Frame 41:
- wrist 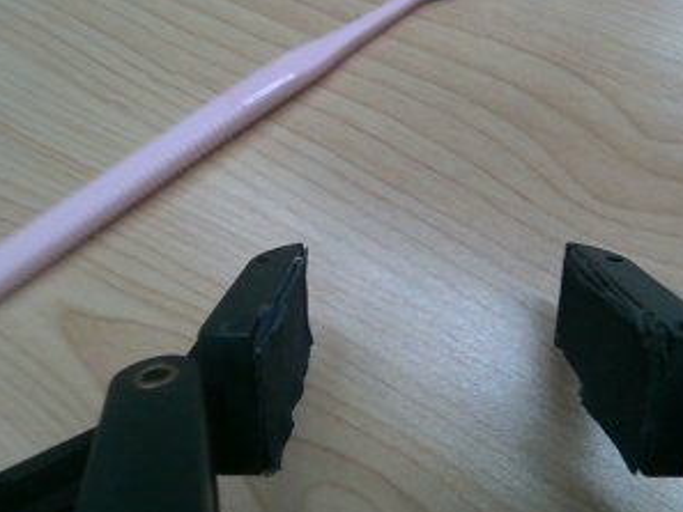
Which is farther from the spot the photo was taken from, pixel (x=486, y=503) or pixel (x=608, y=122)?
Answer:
Pixel (x=608, y=122).
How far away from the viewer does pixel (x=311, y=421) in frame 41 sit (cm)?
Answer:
11.2 cm.
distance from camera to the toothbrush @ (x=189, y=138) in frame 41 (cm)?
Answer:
15.0 cm.
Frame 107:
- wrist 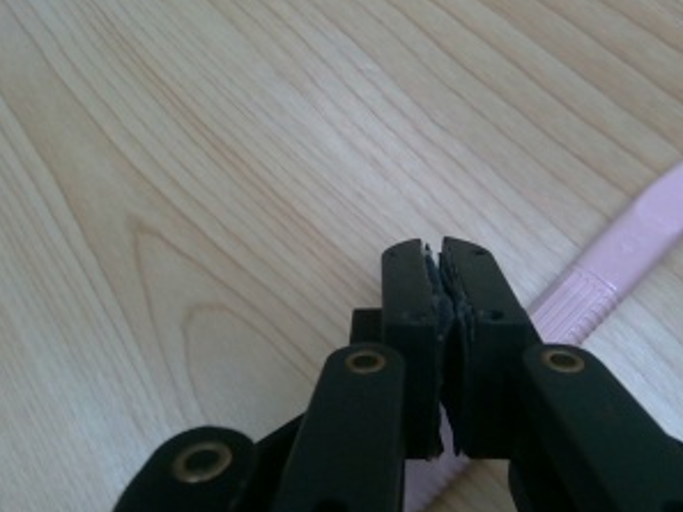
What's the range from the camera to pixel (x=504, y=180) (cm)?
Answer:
11.8 cm.
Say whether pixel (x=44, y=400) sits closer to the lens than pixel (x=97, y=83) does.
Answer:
Yes.
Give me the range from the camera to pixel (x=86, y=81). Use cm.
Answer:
15.9 cm.
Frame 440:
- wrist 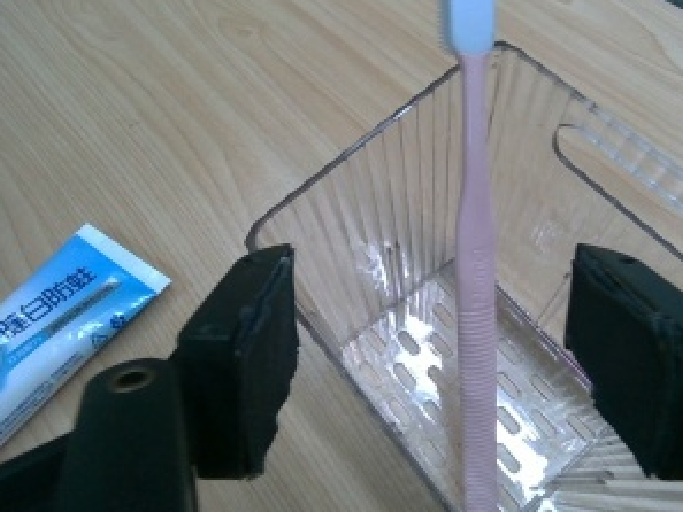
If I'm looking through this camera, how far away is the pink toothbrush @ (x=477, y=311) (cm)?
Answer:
14.3 cm.
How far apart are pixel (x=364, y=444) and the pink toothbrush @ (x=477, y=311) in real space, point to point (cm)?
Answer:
8.9 cm.
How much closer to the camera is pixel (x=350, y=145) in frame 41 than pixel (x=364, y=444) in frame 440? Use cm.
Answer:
5.9 cm.
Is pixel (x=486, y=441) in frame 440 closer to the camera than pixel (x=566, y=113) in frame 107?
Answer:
No.
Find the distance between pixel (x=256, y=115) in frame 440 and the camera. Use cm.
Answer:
28.8 cm.
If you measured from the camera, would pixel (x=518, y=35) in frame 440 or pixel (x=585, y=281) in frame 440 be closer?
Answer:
Pixel (x=585, y=281) in frame 440.
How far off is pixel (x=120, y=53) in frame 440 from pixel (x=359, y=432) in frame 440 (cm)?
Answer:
27.8 cm.
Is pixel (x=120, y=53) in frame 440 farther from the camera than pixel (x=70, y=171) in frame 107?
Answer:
Yes.
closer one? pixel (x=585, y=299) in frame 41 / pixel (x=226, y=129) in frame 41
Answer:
Pixel (x=585, y=299) in frame 41.
